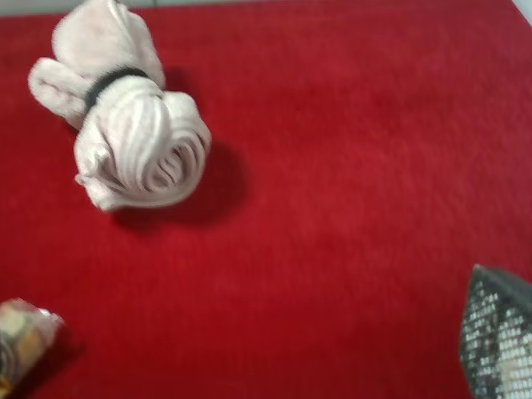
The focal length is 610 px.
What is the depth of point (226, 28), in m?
0.643
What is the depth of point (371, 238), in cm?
46.8
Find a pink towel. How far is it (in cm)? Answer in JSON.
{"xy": [142, 146], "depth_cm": 42.5}
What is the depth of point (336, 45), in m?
0.624
